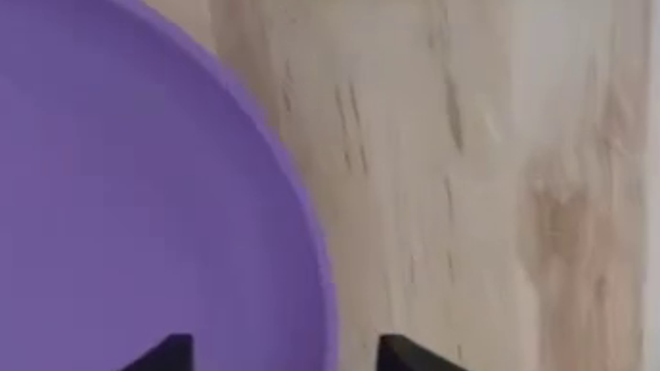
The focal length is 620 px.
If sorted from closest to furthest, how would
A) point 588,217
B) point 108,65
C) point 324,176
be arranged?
point 108,65 < point 324,176 < point 588,217

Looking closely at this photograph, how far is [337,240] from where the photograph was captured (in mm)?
199

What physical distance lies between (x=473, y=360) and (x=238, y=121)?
0.386 ft

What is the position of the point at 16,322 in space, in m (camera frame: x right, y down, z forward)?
(-0.096, 0.042, 0.174)

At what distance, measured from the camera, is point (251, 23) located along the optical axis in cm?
18.0

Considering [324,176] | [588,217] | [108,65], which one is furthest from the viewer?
[588,217]

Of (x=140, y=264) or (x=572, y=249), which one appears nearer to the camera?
(x=140, y=264)

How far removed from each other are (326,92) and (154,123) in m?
0.052

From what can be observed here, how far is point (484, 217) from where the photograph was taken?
21.0 centimetres

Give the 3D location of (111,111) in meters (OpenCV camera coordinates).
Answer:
(-0.062, -0.021, 0.170)

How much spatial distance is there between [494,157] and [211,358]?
11.0 centimetres

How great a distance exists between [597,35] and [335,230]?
0.099 meters

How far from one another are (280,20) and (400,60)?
38 millimetres

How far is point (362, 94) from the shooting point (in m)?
0.192

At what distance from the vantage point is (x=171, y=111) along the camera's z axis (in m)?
0.173

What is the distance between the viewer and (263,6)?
18.0 centimetres

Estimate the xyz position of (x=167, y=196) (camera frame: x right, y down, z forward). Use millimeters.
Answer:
(-48, 3, 179)

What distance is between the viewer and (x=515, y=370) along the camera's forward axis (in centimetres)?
22.4

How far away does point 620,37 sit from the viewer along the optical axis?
0.210m

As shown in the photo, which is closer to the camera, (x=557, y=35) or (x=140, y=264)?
(x=140, y=264)

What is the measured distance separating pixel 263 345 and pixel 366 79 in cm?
8.7

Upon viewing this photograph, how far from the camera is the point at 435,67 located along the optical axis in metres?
0.197

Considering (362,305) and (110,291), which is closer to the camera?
(110,291)
